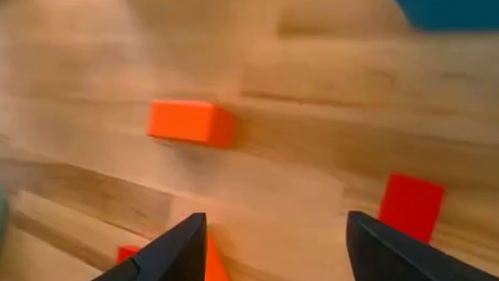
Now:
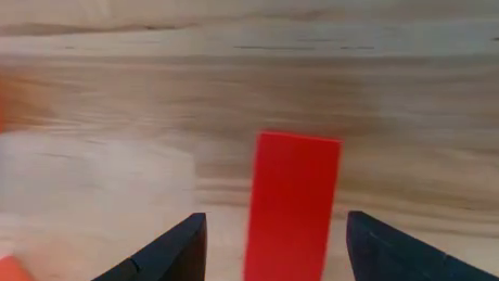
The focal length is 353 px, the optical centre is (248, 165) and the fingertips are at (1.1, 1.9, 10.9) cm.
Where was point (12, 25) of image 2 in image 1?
[253, 91]
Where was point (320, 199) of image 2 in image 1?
[425, 225]
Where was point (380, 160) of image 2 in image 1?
[472, 207]
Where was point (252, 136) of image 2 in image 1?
[385, 175]
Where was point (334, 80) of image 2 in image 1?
[447, 151]
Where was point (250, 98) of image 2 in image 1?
[388, 153]
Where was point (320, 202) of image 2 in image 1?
[424, 227]
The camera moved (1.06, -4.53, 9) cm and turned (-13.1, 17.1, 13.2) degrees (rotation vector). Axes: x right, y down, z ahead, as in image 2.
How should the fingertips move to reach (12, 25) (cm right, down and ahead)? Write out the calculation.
Match in image 1: (253, 91)
Lens distortion: small
Without the rotation = (253, 91) rotated by (13.1, -17.1, -13.2) degrees = (111, 9)
Shift in x = 111 − 12 = 99 px
Pixels from centre = 111 − 248 = -137 px
Depth = (focal length × move right − pixels from centre × move ahead) ÷ shift = (353 × 1.06 − (-137) × 9) ÷ 99 = (374.18 − (-1233)) ÷ 99 = 1607.18 ÷ 99 = 16.2 cm
Right of the camera ≈ -11.0 cm
Down from the camera ≈ -6.5 cm
Offset = (right, down, depth) − fingertips = (-11.0, -6.5, 16.2) − (1.1, 1.9, 10.9) = (-12.1, -8.4, 5.3) cm
Between the fingers? no
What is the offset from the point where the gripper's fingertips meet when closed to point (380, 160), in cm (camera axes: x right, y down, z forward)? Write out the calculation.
Match in image 1: (472, 207)
Lens distortion: small
Without the rotation = (472, 207) rotated by (13.1, -17.1, -13.2) degrees = (341, 91)
Shift in y = 91 − 160 = -69 px
Pixels from centre = 91 − 165 = -74 px
Depth = (focal length × move down − pixels from centre × move ahead) ÷ shift = (353 × (-4.53) − (-74) × 9) ÷ (-69) = (-1599.09 − (-666)) ÷ (-69) = -933.09 ÷ (-69) = 13.5 cm
Right of the camera = (x − centre x) × depth ÷ focal length = (380 − 248) × 13.5 ÷ 353 = 5.0 cm
Down from the camera = (y − centre y) × depth ÷ focal length = (160 − 165) × 13.5 ÷ 353 = -0.2 cm
Offset = (right, down, depth) − fingertips = (5.0, -0.2, 13.5) − (1.1, 1.9, 10.9) = (3.9, -2.1, 2.6) cm
Between the fingers? no
